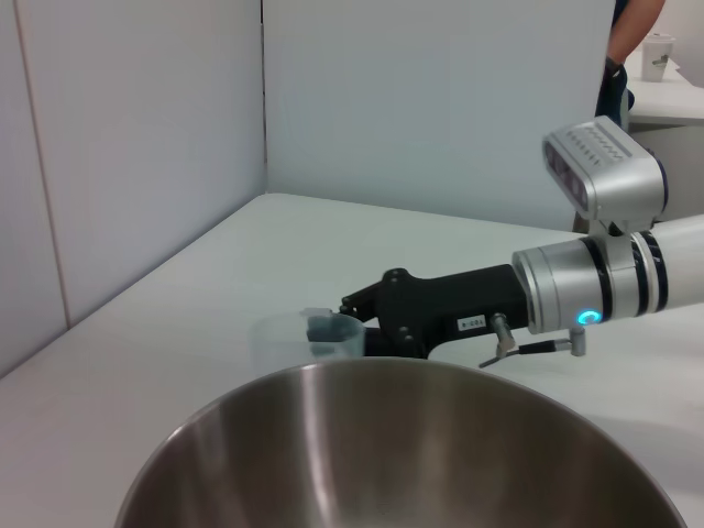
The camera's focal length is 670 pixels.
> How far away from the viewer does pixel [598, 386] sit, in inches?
19.8 in.
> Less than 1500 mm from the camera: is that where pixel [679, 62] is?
No.
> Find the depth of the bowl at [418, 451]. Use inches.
14.4 in.
